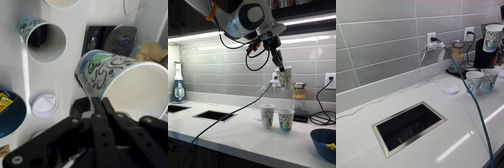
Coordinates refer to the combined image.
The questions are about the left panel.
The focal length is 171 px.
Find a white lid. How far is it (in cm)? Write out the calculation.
Position in the image: (45, 104)
Edges: (32, 111), (56, 98)
Span in the image = sqrt((56 - 32)^2 + (111 - 98)^2) = 27 px
Actual span ≈ 9.2 cm
Distance = focal length * actual span / span in the image = 171 * 9.2 / 27 = 58.3 cm
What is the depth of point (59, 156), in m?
0.104
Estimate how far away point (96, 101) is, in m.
0.154
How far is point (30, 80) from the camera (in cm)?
51.4
